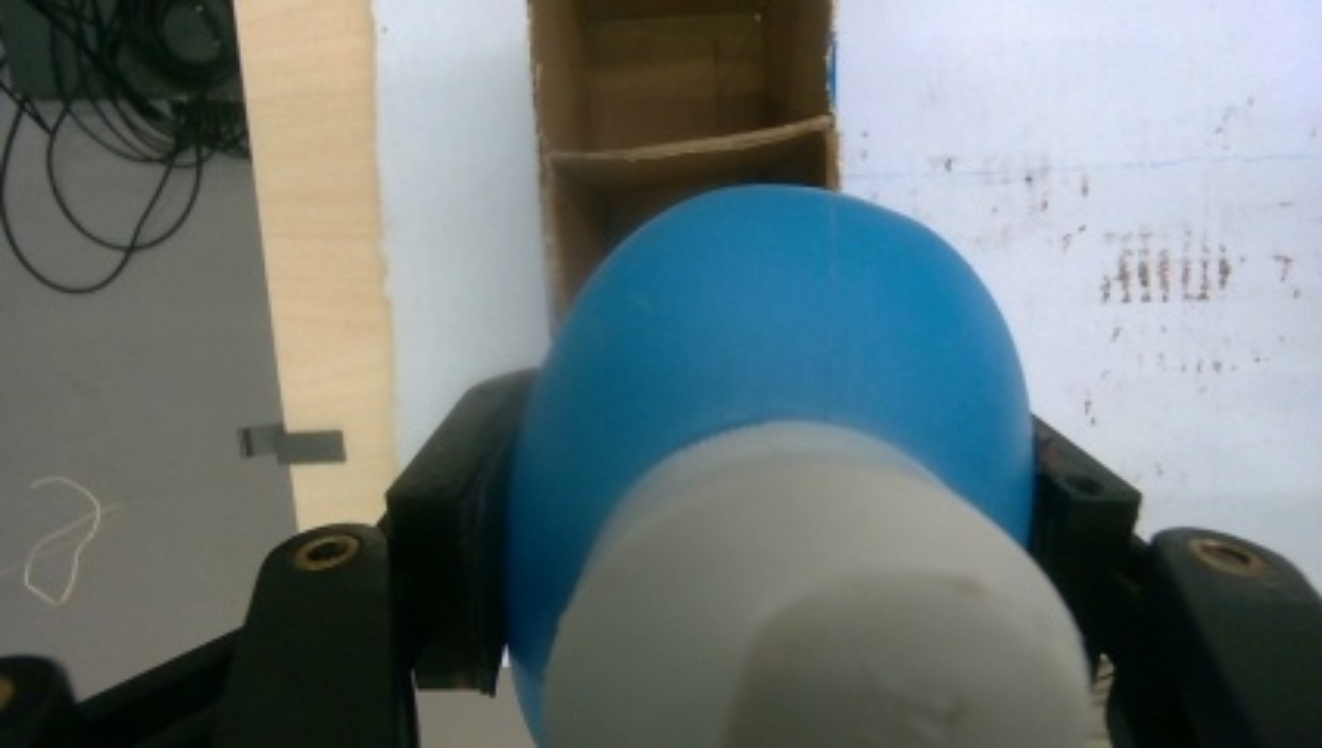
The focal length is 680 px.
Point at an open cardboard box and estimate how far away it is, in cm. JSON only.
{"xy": [687, 107], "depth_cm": 37.9}
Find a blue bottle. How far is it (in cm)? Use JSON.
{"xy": [781, 347], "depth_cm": 7.2}
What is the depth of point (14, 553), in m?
1.18
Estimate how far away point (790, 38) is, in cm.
28.9
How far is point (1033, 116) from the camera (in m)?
0.38
